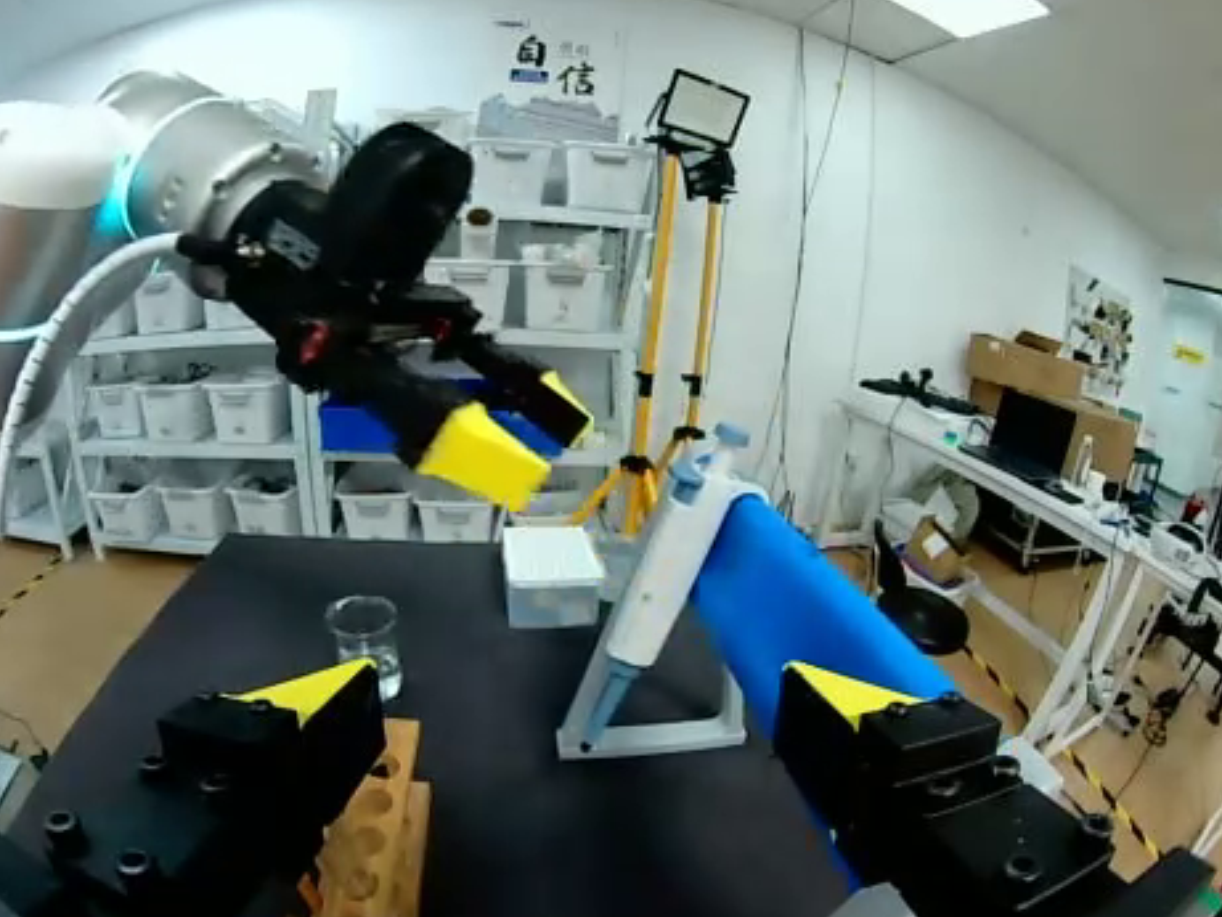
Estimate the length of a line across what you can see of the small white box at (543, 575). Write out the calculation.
Real span ~ 10.8 cm
Edge pixels: (504, 575), (605, 575)
Span in pixels = 605 - 504 = 101 px
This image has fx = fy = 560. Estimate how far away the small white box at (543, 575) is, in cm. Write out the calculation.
Distance = focal length * real span / span in pixels = 560 * 10.8 / 101 = 59.9 cm
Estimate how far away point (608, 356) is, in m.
2.395
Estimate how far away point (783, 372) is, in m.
2.538
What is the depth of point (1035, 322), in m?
2.708
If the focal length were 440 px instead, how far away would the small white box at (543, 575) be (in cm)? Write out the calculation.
Distance = focal length * real span / span in pixels = 440 * 10.8 / 101 = 47.0 cm
